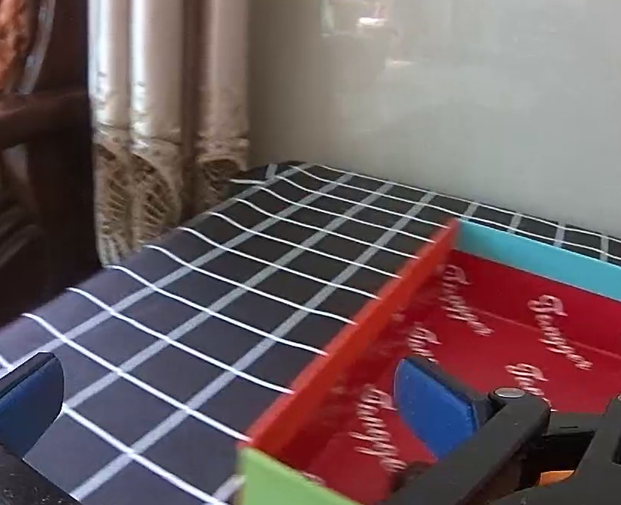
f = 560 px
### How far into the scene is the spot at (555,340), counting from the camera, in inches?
12.8 inches

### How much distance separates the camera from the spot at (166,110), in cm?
55.1 centimeters

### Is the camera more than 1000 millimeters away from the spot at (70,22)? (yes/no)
no

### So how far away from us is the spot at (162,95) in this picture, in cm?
54.4 centimeters

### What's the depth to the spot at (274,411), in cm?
17.7 centimeters

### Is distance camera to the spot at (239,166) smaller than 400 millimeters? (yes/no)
no

